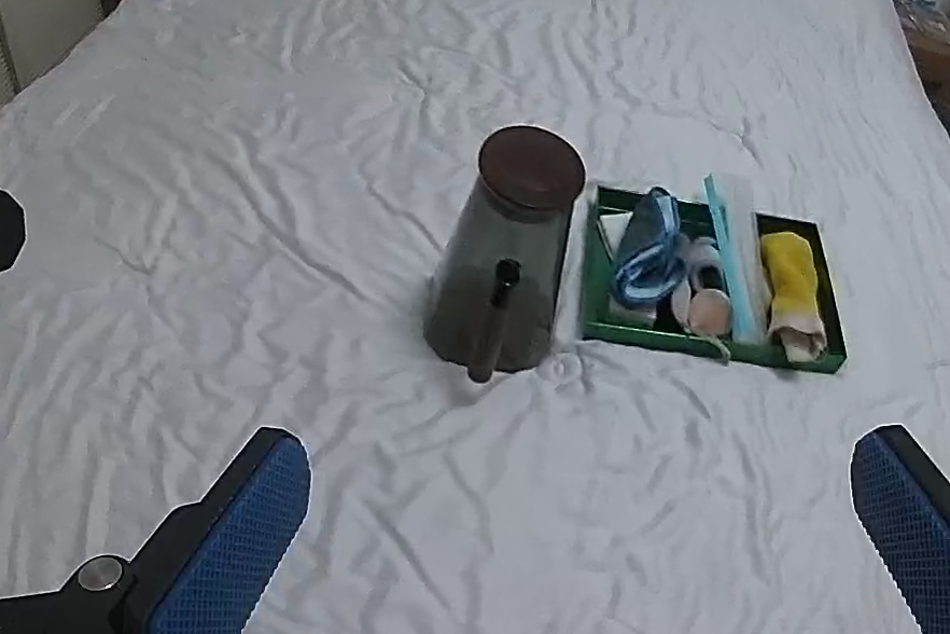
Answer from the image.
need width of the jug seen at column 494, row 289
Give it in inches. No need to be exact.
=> That'd be about 4 inches.
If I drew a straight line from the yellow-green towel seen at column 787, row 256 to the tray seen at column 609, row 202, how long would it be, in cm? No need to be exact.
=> About 23 centimeters apart.
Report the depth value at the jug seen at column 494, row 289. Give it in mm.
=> 548 millimeters.
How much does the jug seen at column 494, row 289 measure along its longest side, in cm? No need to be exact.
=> close to 23 centimeters
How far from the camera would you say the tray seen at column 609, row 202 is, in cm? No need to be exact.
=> I'd say 84 centimeters.
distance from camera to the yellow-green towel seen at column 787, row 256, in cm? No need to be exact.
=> Roughly 78 centimeters from the viewpoint.
